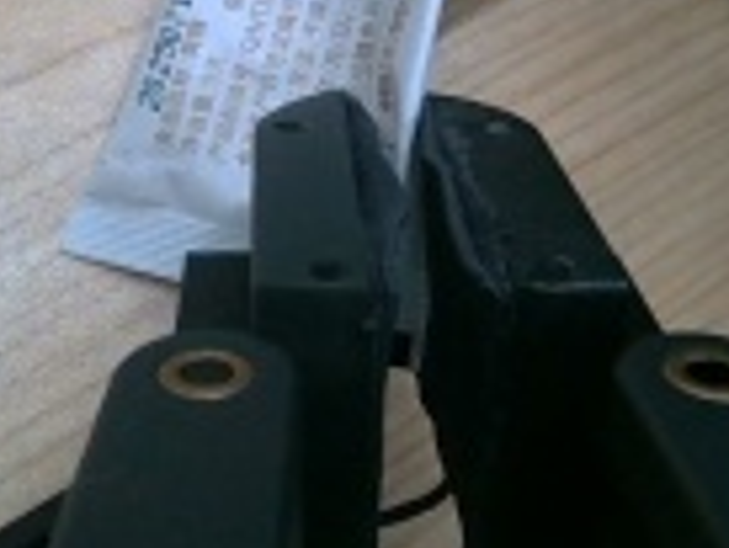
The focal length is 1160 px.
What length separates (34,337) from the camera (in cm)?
11.2

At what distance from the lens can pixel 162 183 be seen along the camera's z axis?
0.357 ft

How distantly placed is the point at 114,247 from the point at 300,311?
0.045 meters

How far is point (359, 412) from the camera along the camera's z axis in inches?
3.06

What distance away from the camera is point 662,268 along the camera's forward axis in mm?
129

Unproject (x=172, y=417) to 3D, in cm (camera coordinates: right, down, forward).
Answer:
(-1.1, 0.8, 6.7)

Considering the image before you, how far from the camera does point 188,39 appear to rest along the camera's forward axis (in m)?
0.111

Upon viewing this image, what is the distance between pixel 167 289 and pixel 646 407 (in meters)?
0.059

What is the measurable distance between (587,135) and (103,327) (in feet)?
0.187

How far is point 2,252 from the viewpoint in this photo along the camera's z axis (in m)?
0.113

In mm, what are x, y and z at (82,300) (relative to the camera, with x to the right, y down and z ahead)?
(-28, 3, 114)

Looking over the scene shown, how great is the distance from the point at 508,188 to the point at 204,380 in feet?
0.091

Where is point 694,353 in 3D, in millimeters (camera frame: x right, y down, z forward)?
(20, 5, 74)

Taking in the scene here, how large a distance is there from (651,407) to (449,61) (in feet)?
0.212

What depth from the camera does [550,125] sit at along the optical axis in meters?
0.129

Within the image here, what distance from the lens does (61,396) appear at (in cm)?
11.2

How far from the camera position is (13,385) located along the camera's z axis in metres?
0.111
